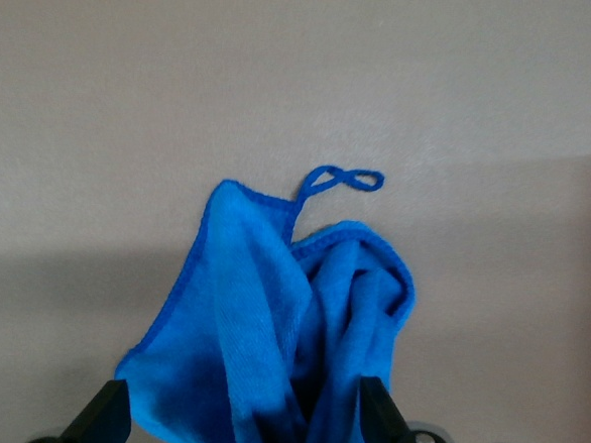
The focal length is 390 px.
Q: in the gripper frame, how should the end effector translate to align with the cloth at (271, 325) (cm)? 1.1 cm to the right / 3.0 cm up.
